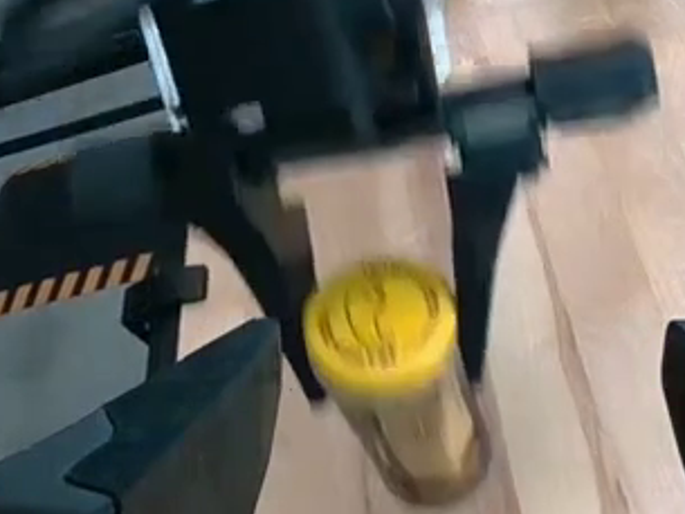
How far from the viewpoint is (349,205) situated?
0.480 m

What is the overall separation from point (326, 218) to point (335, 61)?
0.289 m

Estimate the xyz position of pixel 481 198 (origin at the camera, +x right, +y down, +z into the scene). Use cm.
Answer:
(4.2, -1.7, 21.3)

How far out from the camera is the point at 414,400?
223 mm

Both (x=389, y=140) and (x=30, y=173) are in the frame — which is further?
(x=30, y=173)

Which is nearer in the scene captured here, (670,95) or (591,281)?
(591,281)

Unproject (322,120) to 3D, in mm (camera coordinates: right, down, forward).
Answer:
(-5, -40, 210)

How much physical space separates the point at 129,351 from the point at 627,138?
1.273 m

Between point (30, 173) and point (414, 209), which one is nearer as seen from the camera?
point (414, 209)

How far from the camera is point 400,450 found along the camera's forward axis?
252 mm

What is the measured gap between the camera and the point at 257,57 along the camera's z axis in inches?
7.52

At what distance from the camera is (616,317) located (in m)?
0.374

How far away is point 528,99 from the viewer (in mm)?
200

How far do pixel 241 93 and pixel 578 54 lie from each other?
0.093m

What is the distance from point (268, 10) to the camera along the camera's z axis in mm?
181

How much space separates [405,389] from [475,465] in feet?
0.265

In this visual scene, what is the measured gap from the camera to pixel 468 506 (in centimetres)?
34.7

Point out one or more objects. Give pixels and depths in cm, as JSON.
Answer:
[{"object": "lid", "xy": [382, 328], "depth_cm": 22.5}]
